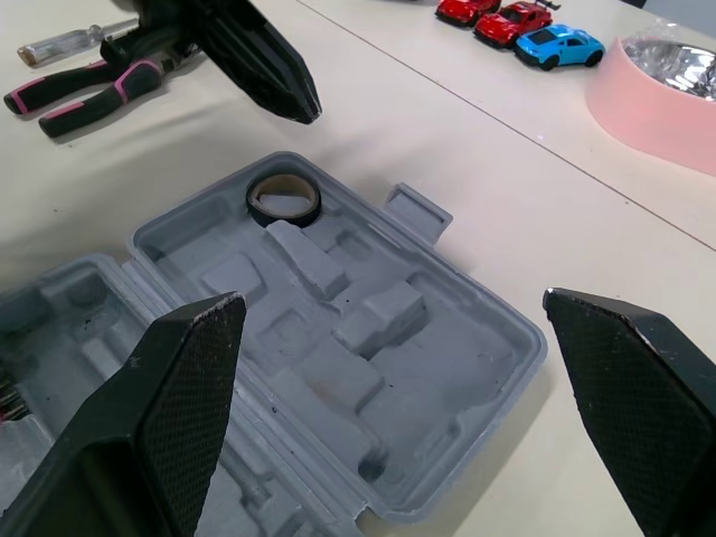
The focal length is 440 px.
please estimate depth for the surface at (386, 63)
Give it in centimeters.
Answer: 41.3
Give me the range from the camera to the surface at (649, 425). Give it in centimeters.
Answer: 6.8
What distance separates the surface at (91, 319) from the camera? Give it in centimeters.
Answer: 21.3
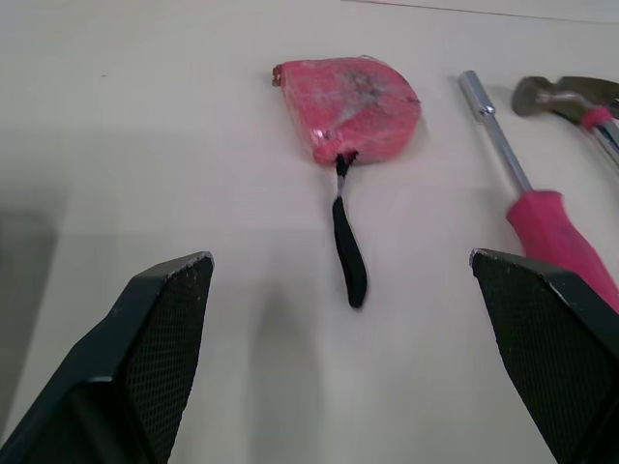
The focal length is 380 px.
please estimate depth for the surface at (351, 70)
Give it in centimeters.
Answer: 17.8
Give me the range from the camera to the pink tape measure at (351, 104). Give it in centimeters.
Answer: 16.7
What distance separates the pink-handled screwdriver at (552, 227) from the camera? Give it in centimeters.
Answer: 14.0
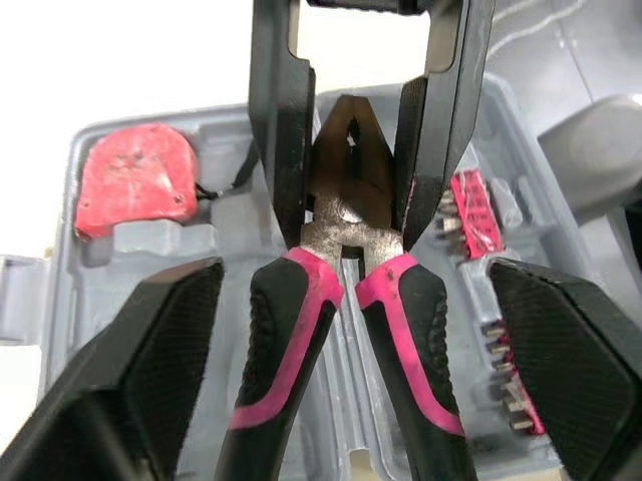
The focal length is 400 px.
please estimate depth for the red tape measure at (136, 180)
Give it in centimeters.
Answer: 20.0
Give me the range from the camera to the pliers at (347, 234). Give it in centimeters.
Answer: 10.1
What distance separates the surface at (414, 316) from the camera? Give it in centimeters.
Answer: 8.8
